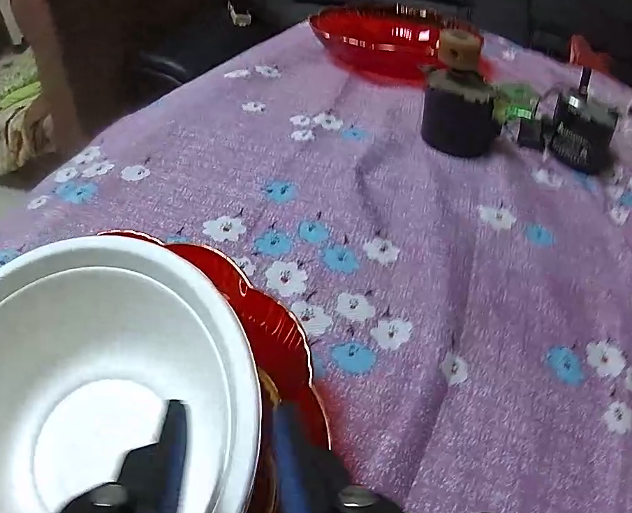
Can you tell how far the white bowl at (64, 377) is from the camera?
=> 0.164 metres.
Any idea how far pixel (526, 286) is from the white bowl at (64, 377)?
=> 0.252 metres.
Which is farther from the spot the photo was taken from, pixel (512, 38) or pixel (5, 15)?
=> Pixel (5, 15).
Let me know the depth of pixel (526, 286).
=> 0.234 metres.
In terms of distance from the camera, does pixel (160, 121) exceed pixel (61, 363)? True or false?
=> True.
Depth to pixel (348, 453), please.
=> 0.168 metres.
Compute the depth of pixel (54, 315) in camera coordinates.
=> 0.156 metres.
